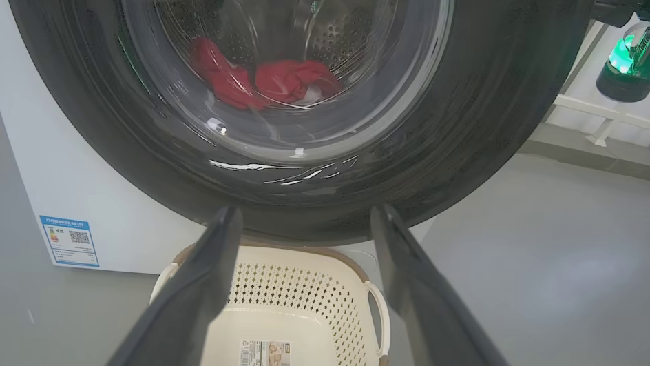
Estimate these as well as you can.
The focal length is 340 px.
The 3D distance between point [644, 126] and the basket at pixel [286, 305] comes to 1765 mm.
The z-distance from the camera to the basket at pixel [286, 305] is 573 mm.
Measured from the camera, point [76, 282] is 490 mm away.
